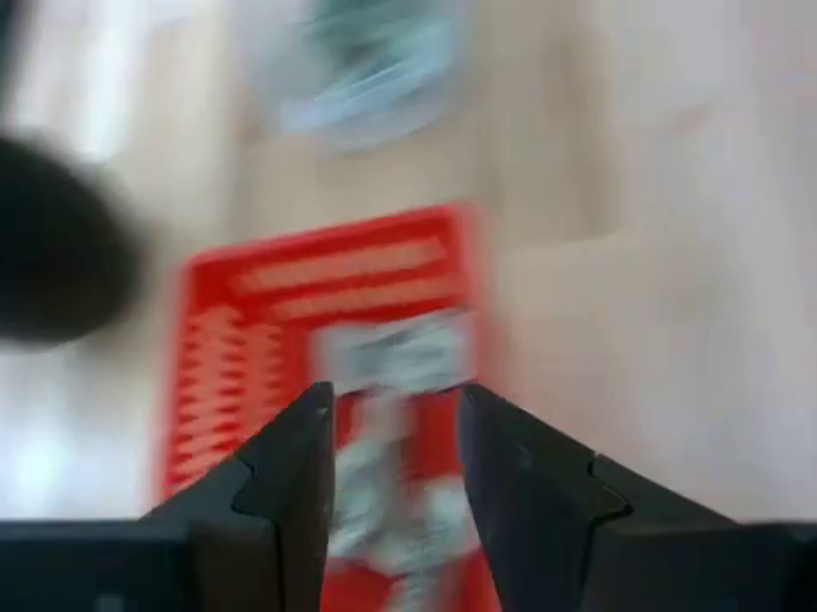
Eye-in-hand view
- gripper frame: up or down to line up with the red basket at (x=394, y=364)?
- down
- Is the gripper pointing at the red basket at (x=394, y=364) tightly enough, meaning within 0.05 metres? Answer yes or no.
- yes
